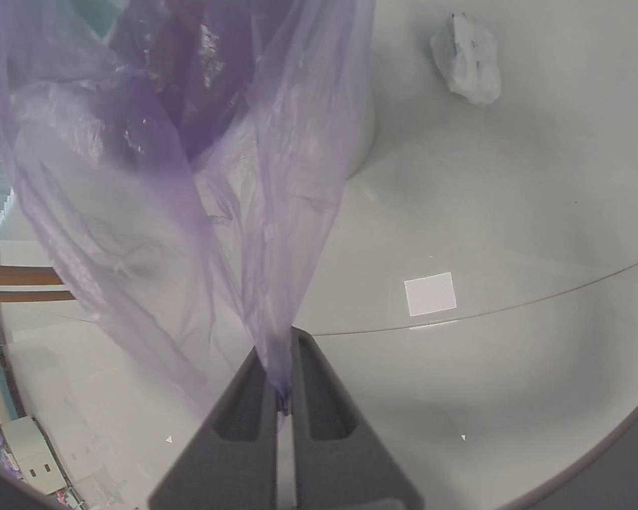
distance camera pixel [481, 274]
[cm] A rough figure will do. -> roughly 27 cm
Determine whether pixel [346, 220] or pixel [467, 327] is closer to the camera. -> pixel [467, 327]
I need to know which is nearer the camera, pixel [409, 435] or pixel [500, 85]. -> pixel [500, 85]
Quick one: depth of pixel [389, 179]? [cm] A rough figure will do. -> roughly 30 cm
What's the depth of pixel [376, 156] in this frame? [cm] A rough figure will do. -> roughly 31 cm
